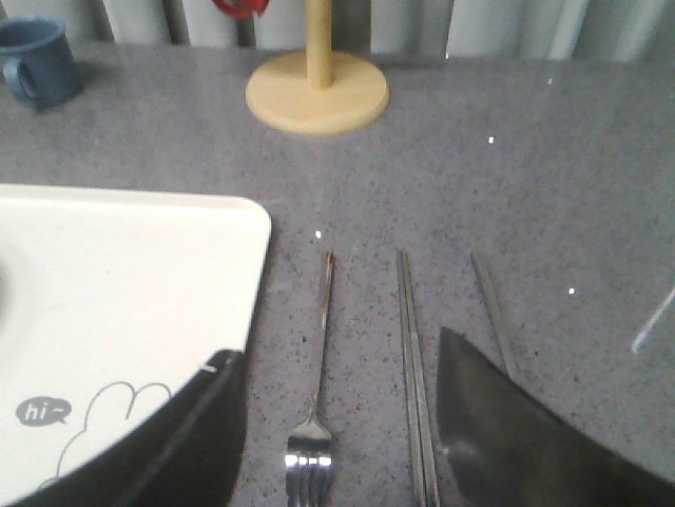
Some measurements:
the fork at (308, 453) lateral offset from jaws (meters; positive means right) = -0.02
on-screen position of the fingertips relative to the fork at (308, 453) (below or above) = above
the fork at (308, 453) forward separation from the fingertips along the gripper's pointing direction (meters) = 0.13
